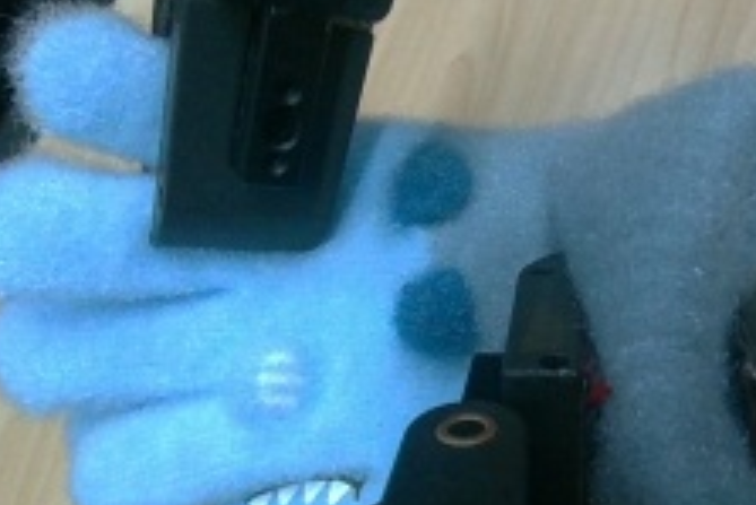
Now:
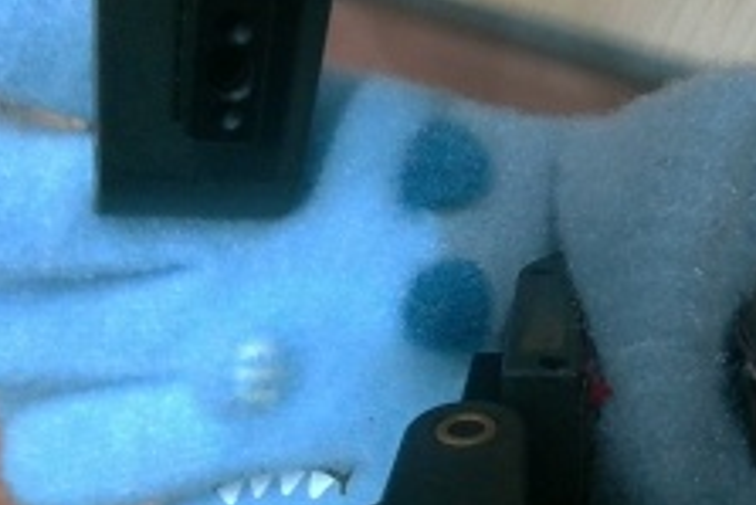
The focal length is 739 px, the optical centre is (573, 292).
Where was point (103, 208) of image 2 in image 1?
moved
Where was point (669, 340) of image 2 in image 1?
moved
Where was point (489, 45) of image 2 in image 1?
out of view
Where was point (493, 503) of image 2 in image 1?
on the gripper
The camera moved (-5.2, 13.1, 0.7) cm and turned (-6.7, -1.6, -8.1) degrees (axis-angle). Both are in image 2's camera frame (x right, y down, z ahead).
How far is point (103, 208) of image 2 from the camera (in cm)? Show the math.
Match in image 1: it moved, so can't triangulate
Estimated depth ≈ 9.1 cm
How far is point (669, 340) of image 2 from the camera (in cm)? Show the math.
Match in image 1: it moved, so can't triangulate
Estimated depth ≈ 7.9 cm
